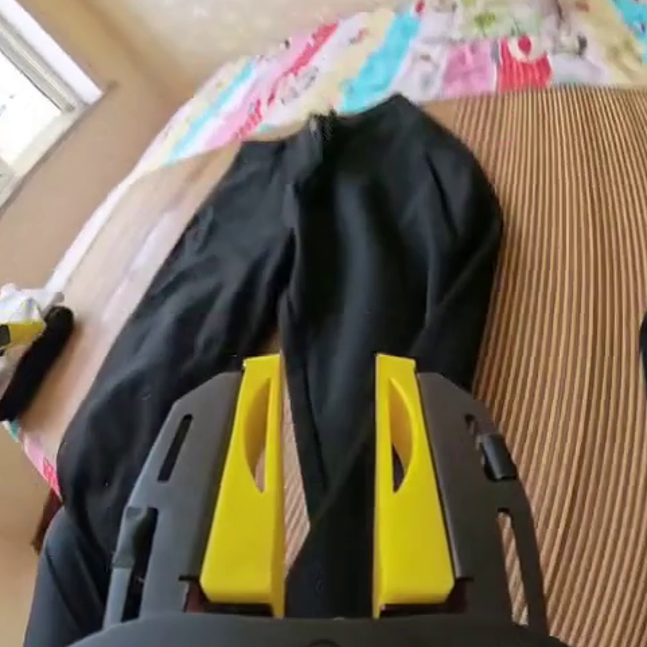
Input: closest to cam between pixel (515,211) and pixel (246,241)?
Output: pixel (515,211)
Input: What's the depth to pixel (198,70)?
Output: 132.4 centimetres
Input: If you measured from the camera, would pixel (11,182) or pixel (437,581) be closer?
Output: pixel (437,581)
